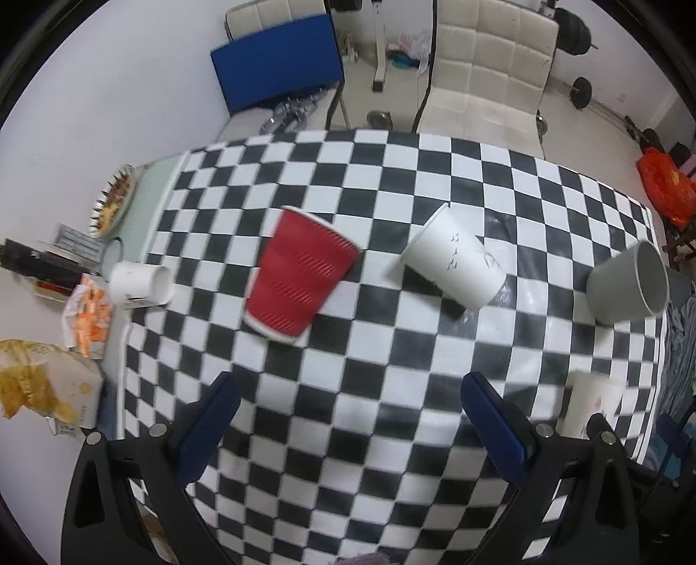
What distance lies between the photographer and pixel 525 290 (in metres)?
0.263

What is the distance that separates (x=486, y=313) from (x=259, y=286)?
0.237m

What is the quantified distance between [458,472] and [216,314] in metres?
0.344

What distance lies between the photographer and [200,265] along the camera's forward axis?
32.4 cm

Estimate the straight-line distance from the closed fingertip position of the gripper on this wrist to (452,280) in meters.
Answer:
0.150

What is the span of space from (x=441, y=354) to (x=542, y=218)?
8.96 inches

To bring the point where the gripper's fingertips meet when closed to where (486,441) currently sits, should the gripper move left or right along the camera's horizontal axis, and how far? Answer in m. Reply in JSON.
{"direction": "right", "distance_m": 0.055}

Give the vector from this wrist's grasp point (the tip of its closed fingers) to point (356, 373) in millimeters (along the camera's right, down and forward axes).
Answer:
(6, 47, 139)

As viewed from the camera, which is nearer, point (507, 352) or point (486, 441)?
point (486, 441)

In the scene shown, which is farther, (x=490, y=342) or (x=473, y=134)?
(x=473, y=134)

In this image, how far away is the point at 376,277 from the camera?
0.287m

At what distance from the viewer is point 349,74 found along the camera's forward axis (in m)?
1.350

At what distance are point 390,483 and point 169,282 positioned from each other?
37.7cm

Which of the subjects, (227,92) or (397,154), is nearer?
(397,154)

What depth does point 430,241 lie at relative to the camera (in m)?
0.226

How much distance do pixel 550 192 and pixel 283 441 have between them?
1.558ft

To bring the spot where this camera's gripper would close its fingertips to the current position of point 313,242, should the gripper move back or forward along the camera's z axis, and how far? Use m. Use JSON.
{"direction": "forward", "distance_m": 0.097}

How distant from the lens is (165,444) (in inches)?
2.44

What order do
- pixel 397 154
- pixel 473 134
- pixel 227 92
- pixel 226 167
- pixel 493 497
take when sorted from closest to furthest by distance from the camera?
pixel 493 497 < pixel 397 154 < pixel 226 167 < pixel 473 134 < pixel 227 92

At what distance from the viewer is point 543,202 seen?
11.02 inches

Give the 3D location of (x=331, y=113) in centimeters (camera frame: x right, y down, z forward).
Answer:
(-6.5, -61.5, 75.7)

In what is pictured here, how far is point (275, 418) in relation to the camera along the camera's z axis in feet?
0.883

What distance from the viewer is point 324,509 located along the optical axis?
0.238 meters

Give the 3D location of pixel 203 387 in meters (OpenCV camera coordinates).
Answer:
(-0.187, 0.118, 0.289)

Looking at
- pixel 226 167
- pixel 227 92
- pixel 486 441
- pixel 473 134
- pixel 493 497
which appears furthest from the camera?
pixel 227 92

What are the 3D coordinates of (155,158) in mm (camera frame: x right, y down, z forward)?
(-561, -391, 544)

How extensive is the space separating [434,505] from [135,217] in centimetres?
66.8
